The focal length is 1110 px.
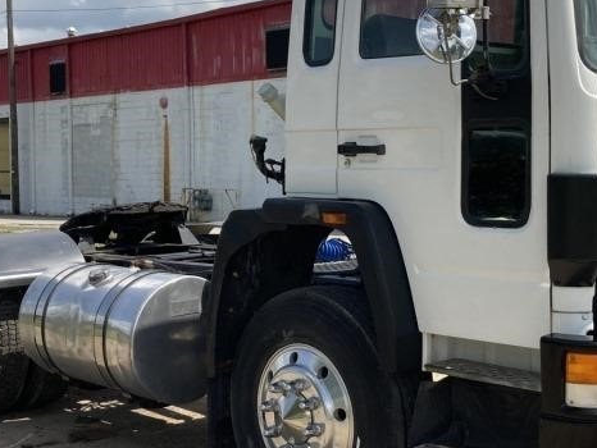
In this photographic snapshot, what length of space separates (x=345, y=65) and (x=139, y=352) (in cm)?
193

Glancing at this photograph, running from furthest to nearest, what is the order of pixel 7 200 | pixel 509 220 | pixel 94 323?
1. pixel 7 200
2. pixel 94 323
3. pixel 509 220

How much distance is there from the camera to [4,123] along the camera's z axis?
36.9m

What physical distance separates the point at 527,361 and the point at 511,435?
11.7 inches

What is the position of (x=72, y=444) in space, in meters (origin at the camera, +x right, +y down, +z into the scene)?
(-1.28, 1.25, 6.34)

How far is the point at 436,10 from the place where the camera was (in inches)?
146

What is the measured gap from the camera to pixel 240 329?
16.7ft

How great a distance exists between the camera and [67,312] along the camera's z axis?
6104 millimetres

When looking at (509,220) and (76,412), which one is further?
(76,412)

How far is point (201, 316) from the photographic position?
5255 millimetres

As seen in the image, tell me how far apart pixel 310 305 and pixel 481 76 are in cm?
121

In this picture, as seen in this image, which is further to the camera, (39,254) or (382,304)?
(39,254)

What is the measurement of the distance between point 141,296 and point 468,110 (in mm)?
2344

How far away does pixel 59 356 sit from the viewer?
616 centimetres

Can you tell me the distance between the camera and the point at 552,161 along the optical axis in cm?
377

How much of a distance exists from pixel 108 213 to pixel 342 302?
3547mm

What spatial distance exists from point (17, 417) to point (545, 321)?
424cm

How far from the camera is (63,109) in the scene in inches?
1333

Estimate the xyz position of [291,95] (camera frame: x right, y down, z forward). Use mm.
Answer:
(-31, -566, 4861)

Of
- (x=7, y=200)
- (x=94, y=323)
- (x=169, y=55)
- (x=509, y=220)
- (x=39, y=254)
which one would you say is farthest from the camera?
(x=7, y=200)

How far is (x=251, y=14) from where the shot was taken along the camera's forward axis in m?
26.7

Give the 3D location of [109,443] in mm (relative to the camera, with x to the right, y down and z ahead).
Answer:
(-1071, 1246, 6351)

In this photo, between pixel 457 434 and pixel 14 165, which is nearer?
pixel 457 434
